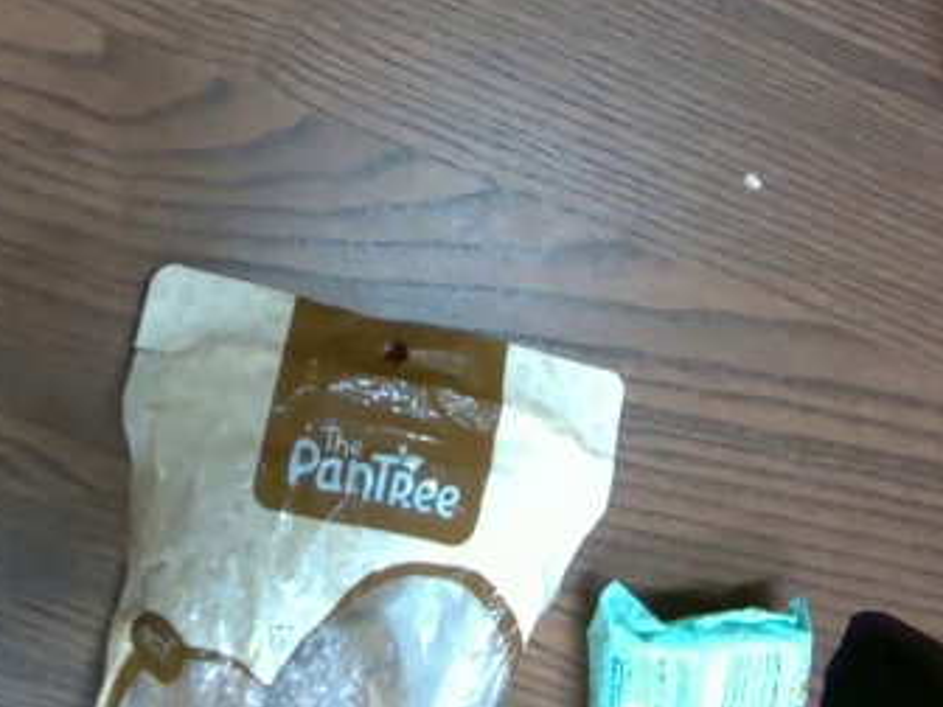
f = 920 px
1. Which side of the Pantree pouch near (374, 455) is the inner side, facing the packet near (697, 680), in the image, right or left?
right
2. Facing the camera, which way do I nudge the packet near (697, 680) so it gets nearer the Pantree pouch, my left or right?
right
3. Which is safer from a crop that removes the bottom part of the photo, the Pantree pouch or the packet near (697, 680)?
the Pantree pouch
